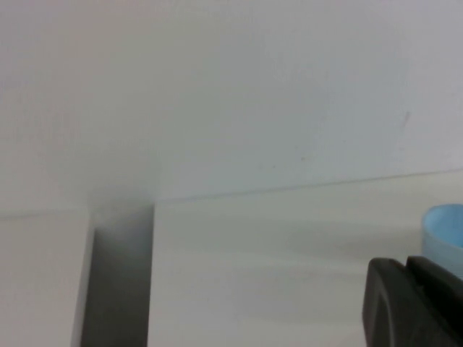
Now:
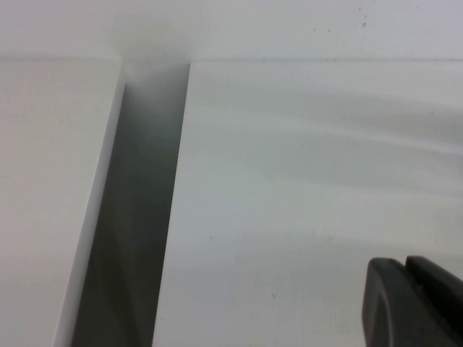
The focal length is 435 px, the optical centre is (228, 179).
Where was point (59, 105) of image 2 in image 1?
[33, 263]
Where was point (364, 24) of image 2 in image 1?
[303, 155]
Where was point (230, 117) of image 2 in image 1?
[195, 256]
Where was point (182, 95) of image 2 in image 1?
[149, 232]
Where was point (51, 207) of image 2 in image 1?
out of view
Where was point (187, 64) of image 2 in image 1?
[152, 205]
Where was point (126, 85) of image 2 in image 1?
[96, 229]
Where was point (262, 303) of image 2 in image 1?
out of view
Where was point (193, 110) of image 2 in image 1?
[160, 252]
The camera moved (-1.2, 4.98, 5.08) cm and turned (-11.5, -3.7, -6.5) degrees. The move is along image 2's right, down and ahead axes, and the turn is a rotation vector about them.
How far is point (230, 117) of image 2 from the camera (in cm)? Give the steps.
In image 1: (195, 256)
Lens distortion: small
Corrected for the turn = (195, 256) rotated by (11.5, 3.7, 6.5) degrees = (220, 165)
Parallax in y = 165 - 117 = 48 px
Pixels from centre = 165 - 179 = -14 px
Depth = (focal length · move down - pixels from centre · move ahead) / parallax = (435 · 4.98 - (-14) · 5.08) / 48 = (2166.3 - (-71.12)) / 48 = 2237.42 / 48 = 46.6 cm
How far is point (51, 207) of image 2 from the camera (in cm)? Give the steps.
In image 1: out of view, so can't triangulate
Estimated depth ≈ 36.0 cm
